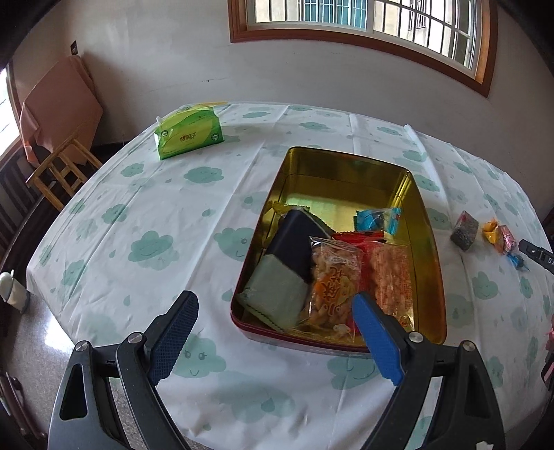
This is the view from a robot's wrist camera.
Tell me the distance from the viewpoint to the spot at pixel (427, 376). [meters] Approximately 0.045 meters.
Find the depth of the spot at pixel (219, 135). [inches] 14.7 inches.
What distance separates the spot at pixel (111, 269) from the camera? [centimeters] Roughly 21.5 centimeters.
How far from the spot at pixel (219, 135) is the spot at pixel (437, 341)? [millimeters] They're about 448 millimeters apart.
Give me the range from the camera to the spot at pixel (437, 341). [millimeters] Somewhere near 120 millimeters.
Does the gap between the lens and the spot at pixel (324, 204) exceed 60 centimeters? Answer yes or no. No.
